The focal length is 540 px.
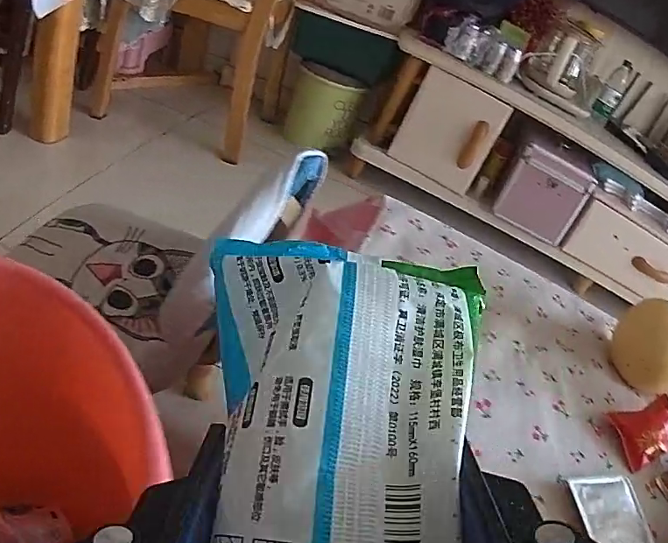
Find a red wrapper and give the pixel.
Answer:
[10,530]

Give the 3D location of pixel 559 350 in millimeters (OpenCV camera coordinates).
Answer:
(188, 65, 418)

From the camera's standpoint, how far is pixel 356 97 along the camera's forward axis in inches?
57.41

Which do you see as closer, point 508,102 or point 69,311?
point 69,311

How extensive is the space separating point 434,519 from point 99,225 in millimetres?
631

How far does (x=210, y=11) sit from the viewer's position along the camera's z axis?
45.34 inches

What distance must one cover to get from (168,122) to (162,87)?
25.0 cm

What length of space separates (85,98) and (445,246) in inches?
50.95

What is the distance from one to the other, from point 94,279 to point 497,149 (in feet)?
3.77

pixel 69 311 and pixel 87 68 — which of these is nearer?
pixel 69 311

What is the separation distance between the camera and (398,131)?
4.619ft

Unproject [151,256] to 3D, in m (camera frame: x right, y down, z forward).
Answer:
(-0.216, -0.020, 0.611)

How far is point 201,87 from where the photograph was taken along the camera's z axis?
5.598 ft

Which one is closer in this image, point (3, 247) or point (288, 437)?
point (288, 437)

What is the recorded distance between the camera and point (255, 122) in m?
1.62

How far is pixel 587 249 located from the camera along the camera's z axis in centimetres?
138.6

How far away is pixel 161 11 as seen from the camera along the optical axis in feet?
3.74

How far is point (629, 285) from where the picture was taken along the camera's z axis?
4.590ft

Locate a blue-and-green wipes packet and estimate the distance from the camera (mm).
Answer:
(342,463), 93 mm
